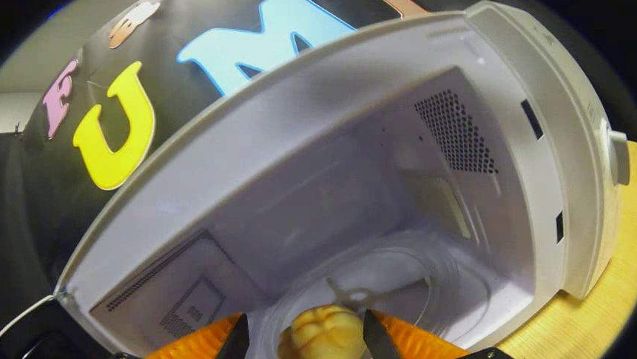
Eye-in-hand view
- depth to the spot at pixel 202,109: 401 mm.
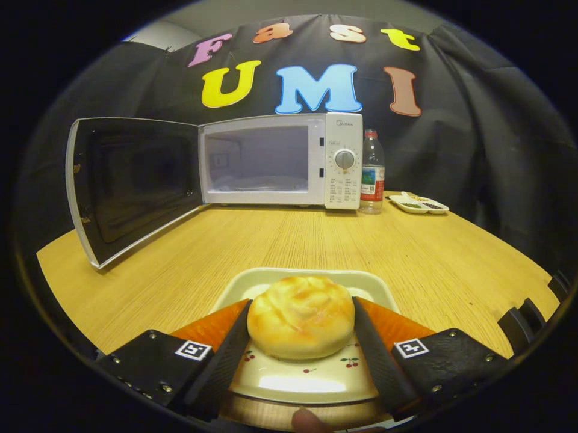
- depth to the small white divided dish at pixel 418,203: 456 mm.
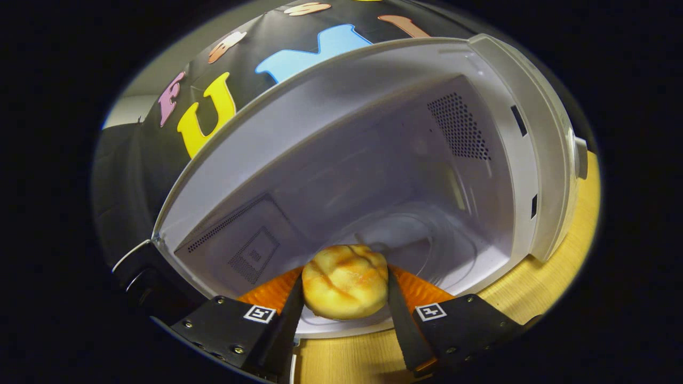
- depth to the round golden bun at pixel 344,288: 103 mm.
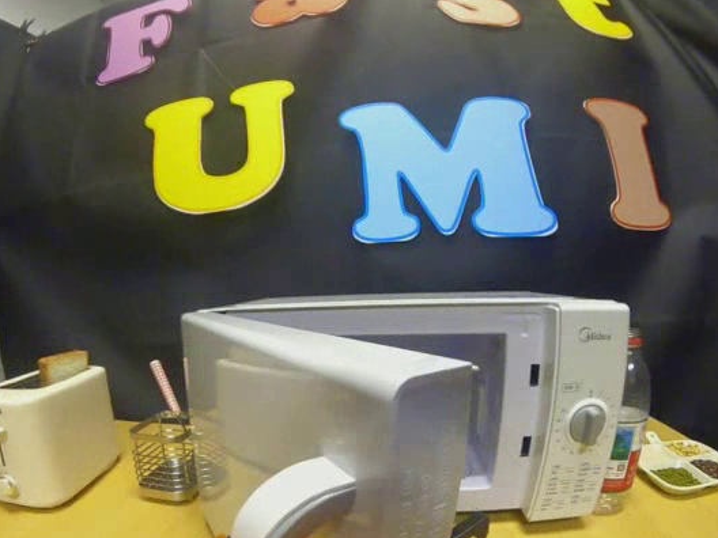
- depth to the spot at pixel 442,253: 717 mm.
